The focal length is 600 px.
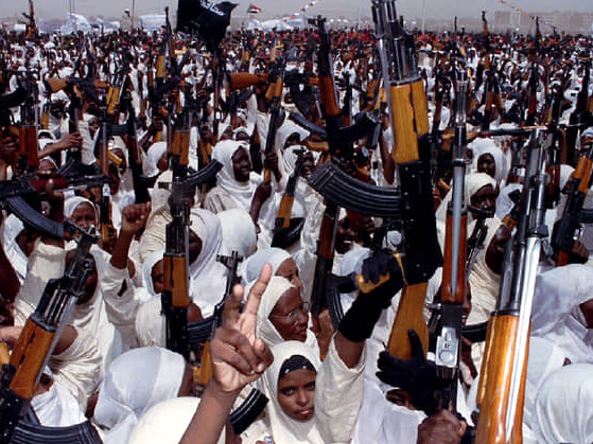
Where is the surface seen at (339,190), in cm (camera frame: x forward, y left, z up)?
(282, -20, 15)

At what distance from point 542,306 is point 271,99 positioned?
668 centimetres

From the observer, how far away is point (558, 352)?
12.7 feet

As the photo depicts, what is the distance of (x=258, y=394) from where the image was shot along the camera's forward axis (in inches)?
119

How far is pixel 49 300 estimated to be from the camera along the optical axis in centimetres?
235

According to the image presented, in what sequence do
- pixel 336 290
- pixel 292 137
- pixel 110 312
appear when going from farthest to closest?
1. pixel 292 137
2. pixel 110 312
3. pixel 336 290

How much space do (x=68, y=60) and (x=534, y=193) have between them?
81.9 ft

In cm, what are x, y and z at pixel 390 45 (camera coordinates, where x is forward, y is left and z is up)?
(249, -38, 72)

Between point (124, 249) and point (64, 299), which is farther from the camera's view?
point (124, 249)

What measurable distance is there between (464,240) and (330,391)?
94cm

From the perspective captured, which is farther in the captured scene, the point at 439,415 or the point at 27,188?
the point at 27,188

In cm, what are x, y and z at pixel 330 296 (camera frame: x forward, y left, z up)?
(399, -22, -49)

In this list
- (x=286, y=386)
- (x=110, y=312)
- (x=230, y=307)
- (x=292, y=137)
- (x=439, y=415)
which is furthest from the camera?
(x=292, y=137)

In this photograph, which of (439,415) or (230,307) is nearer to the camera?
(230,307)

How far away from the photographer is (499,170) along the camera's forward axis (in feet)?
30.5

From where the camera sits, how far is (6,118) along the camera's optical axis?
6.11 meters

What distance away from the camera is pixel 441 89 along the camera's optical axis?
40.7 ft

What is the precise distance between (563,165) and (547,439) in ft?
20.5

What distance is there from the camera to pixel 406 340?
241 centimetres

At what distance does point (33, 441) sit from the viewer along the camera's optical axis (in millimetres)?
2529

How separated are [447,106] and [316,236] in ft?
30.3

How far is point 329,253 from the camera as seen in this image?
4.61m

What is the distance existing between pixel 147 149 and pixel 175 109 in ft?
3.76
